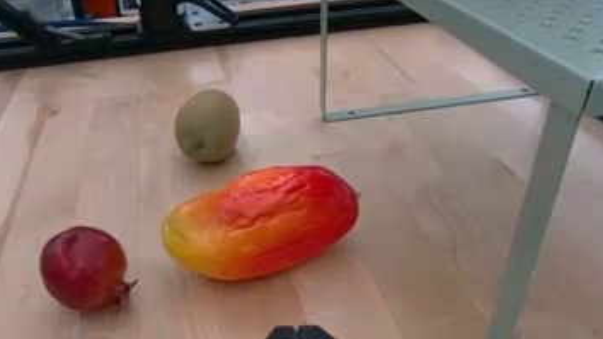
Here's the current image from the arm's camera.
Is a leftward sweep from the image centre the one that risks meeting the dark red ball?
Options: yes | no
yes
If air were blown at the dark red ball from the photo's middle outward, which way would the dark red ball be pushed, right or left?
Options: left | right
left
